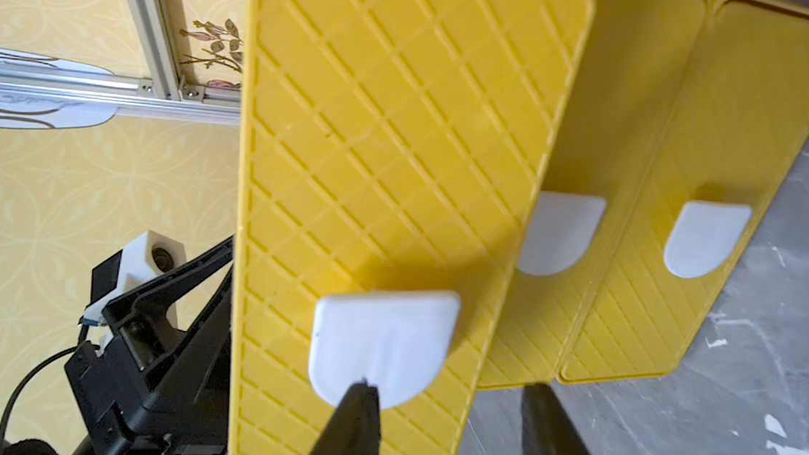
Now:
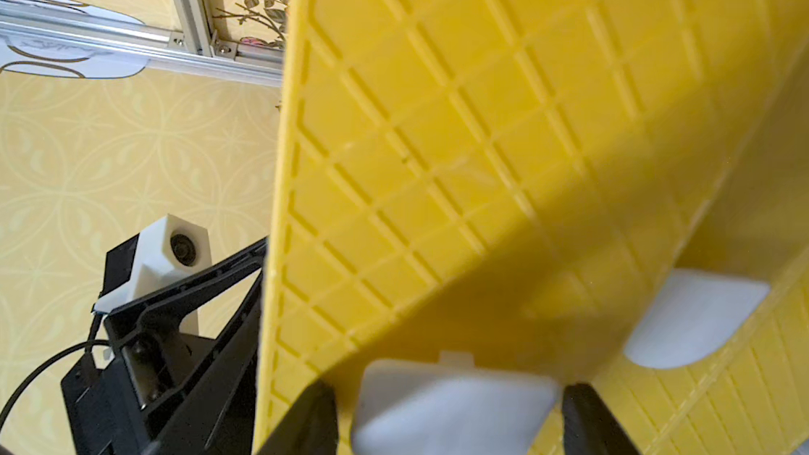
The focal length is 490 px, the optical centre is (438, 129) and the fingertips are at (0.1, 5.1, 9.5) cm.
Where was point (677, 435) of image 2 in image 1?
[579, 350]
